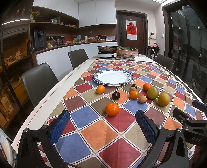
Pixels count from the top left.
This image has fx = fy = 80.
**Question:** What's the distance to the mandarin near (x=111, y=109) from the camera position? Roughly is fine.
**Answer:** 202mm

**Question:** Which of these two is further from the camera: the spot at pixel (x=107, y=63), the empty plate near (x=97, y=77)?
**Answer:** the spot at pixel (x=107, y=63)

**Question:** Work out how far the spot at pixel (x=85, y=22) is from the camera's viewpoint. Roughly is fine.
**Answer:** 1559mm

